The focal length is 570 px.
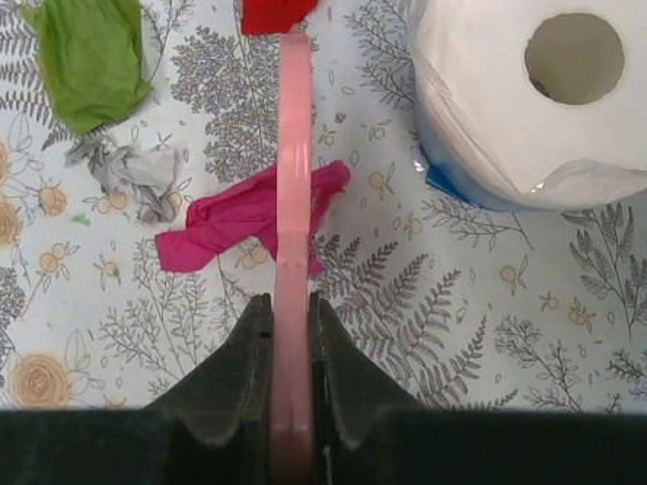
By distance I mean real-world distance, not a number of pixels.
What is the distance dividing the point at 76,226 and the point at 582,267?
0.966 ft

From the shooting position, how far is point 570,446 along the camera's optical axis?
0.112 ft

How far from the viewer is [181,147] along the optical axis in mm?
339

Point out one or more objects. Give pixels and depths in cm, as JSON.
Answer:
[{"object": "handle", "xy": [295, 172], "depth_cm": 15.9}]

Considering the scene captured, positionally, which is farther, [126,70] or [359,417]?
[126,70]

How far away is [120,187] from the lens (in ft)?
1.07

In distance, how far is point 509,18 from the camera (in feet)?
0.70

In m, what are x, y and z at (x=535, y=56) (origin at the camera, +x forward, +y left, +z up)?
(0.217, -0.080, 0.070)

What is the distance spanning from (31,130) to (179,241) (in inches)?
4.95

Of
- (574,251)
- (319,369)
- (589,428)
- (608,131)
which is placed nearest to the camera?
(589,428)

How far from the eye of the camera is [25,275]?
1.156 feet

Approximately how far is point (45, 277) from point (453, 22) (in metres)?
0.28

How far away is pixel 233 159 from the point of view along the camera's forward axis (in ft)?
1.10

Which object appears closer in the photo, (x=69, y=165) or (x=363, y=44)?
(x=363, y=44)

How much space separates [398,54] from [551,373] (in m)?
0.19

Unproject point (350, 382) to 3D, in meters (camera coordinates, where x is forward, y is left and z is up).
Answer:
(0.089, -0.004, -0.022)

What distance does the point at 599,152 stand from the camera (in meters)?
0.21

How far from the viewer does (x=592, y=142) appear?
0.21 meters
